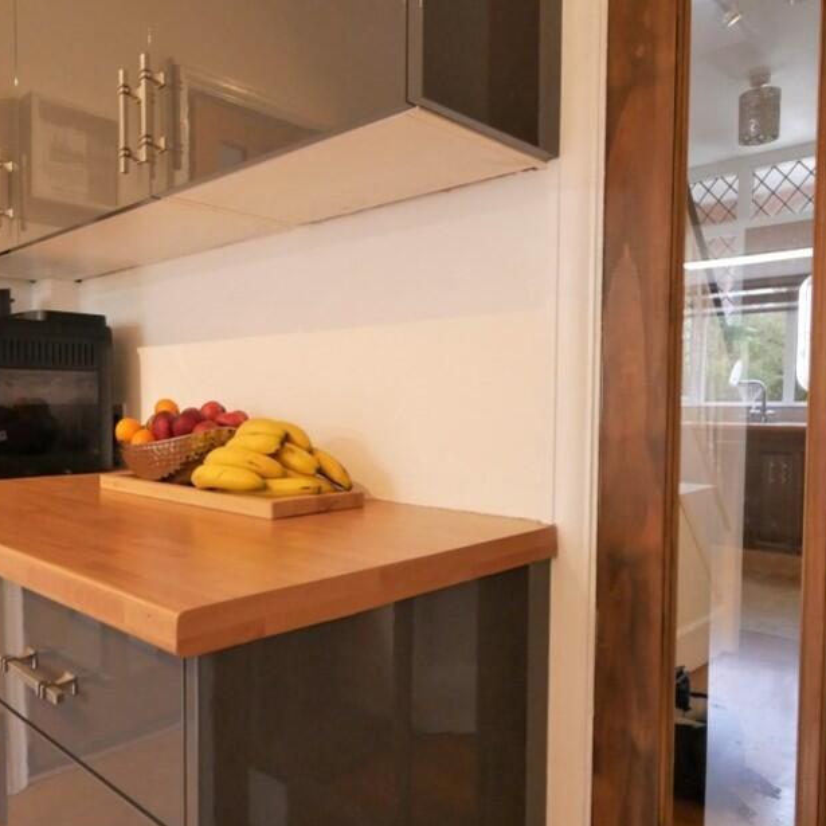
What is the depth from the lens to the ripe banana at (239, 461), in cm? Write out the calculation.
Edge pixels: (207, 455), (284, 473)
True size across the line of sight: about 12.5 cm
Apparent size = sqrt((284 - 207)^2 + (473 - 455)^2) = 79 px
Focal length: about 710 px
Depth = focal length * true size / apparent size = 710 * 12.5 / 79 = 112.3 cm
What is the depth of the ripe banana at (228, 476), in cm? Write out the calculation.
Edge pixels: (192, 474), (265, 483)
True size across the line of sight: about 11.8 cm
Apparent size = sqrt((265 - 192)^2 + (483 - 474)^2) = 74 px
Depth = focal length * true size / apparent size = 710 * 11.8 / 74 = 113.2 cm
